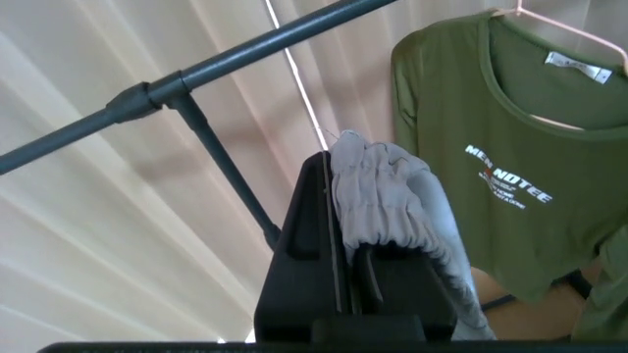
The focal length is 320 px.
Of point <31, 69> and point <587, 207>, nearest the camera position is point <587, 207>.
From the lens, point <423, 116> is about 17.1 inches away.
Point <245, 217> appears at a camera distance of 28.8 inches.
The range from the camera to point <72, 198> is 24.3 inches.
As the crow flies, point <423, 116> to point <587, 207> is 8.4 inches.
The distance between the lens and point <543, 175> is 14.3 inches.
